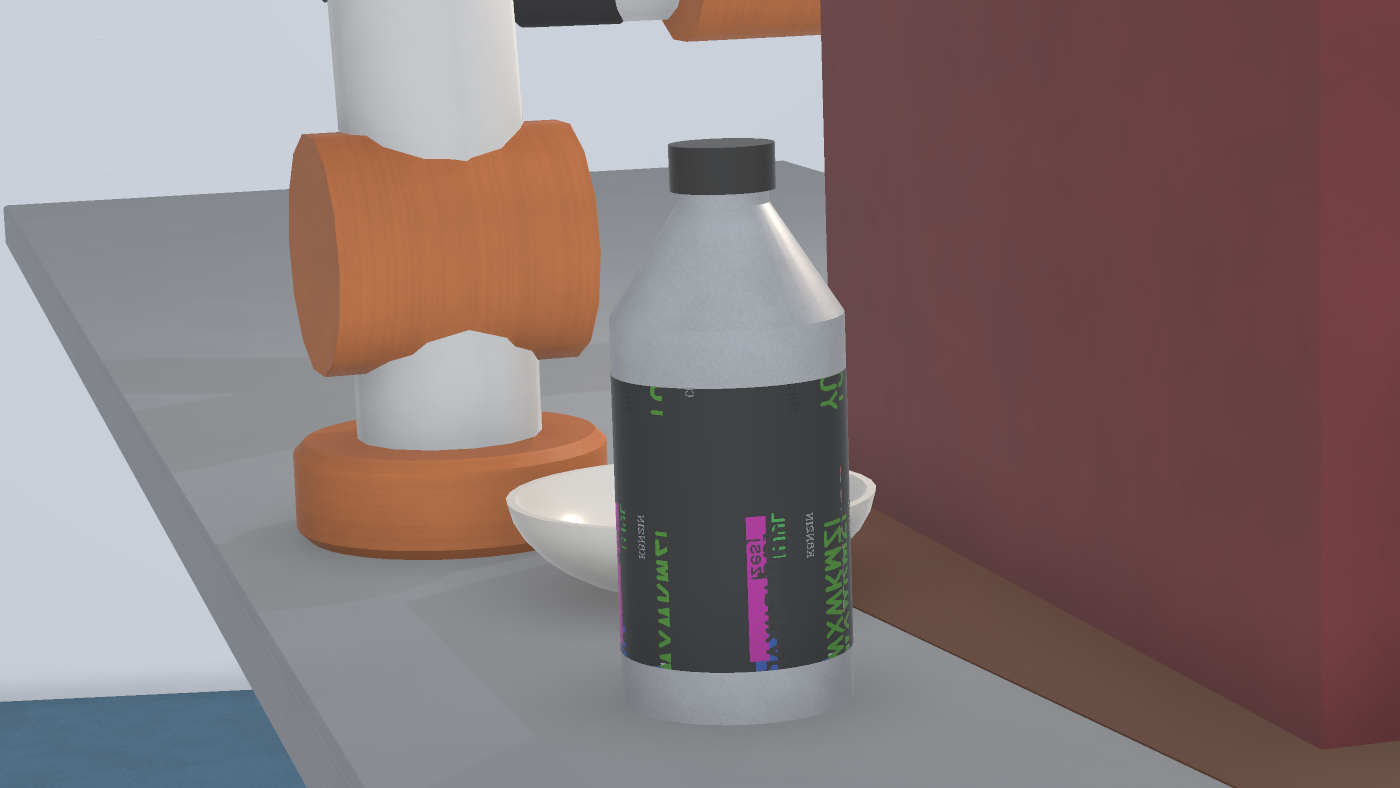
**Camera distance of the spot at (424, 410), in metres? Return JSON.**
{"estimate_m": 1.166}

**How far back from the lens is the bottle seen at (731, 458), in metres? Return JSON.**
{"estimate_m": 0.913}

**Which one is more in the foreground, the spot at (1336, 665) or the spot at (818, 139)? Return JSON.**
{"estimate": "spot at (1336, 665)"}

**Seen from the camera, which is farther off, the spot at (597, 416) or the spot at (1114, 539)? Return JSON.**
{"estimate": "spot at (597, 416)"}

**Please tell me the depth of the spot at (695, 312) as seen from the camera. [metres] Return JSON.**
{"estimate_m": 0.911}

